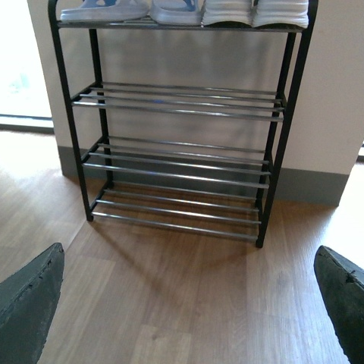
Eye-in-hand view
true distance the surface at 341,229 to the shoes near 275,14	64 centimeters.
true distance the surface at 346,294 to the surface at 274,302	65 centimeters.
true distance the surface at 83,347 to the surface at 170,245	32 centimeters.
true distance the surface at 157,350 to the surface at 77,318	18 centimeters.
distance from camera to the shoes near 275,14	49 centimeters.
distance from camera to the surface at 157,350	57 centimeters.
